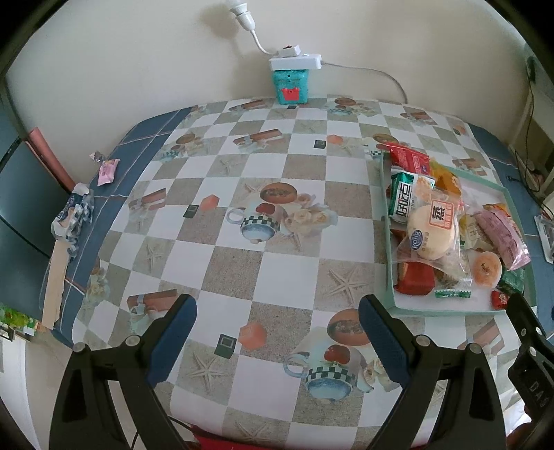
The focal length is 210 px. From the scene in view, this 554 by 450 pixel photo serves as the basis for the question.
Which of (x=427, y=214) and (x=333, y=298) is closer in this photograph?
(x=427, y=214)

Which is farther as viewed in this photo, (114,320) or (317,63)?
(317,63)

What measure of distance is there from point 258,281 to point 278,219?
0.087 m

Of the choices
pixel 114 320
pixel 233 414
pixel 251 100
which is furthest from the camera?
pixel 251 100

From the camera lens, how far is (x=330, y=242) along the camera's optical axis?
0.828 ft

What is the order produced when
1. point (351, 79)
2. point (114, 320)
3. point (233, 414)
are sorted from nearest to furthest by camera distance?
1. point (233, 414)
2. point (114, 320)
3. point (351, 79)

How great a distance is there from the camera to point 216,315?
225 mm

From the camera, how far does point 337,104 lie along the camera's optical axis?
16.77 inches

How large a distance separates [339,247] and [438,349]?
194mm

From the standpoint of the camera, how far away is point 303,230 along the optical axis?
26.6 centimetres

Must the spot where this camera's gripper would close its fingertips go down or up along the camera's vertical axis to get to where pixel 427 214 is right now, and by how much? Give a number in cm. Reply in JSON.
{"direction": "up", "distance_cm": 5.8}

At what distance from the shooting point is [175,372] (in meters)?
0.190

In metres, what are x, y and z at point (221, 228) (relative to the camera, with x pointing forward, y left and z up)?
(0.285, 0.075, 0.014)

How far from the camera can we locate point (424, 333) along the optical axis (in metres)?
0.178

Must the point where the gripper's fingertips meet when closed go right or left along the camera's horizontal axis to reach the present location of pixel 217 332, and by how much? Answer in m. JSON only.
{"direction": "left", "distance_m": 0.064}

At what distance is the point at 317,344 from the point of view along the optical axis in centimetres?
19.6

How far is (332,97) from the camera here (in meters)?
0.450

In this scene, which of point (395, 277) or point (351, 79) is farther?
point (351, 79)

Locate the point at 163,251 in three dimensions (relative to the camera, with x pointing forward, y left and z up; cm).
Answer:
(27.9, 16.5, -2.0)

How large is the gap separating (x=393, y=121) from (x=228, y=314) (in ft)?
1.617

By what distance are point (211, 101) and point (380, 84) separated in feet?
1.589

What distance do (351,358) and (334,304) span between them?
6.3 centimetres

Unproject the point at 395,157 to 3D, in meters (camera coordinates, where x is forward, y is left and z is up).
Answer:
(0.257, -0.174, 0.117)

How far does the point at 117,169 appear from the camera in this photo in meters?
0.436

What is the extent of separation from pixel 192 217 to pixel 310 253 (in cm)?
18.1

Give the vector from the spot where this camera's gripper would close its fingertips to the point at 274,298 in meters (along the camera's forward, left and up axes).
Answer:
(0.097, 0.002, -0.031)

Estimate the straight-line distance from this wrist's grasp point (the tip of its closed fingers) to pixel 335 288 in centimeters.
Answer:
11.6
